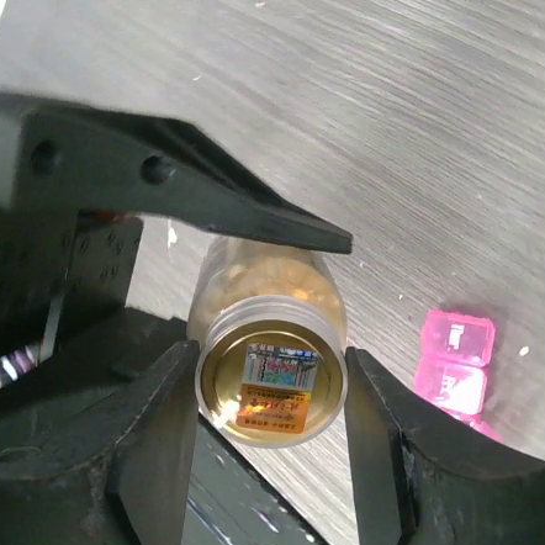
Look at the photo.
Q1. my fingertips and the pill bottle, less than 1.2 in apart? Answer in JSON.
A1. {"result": true}

